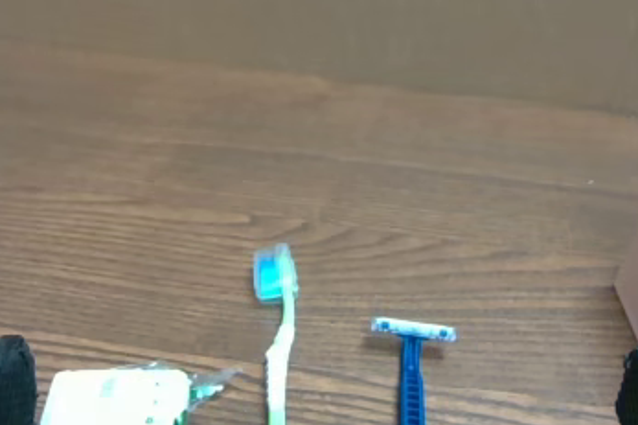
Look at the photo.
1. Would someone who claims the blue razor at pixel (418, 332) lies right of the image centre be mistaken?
no
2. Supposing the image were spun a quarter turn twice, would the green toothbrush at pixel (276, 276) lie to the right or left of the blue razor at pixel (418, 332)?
right
